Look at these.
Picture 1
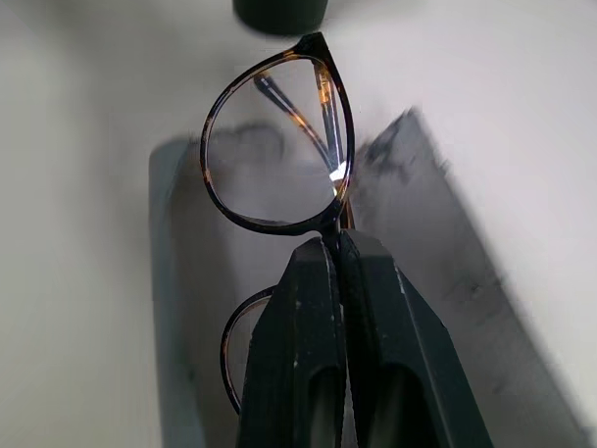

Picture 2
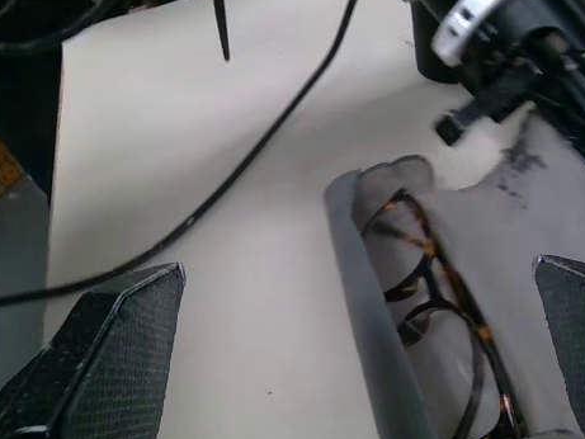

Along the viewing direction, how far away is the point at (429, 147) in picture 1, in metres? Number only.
0.195

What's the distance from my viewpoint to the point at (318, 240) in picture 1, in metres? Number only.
0.092

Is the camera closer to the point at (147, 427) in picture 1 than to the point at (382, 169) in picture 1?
yep

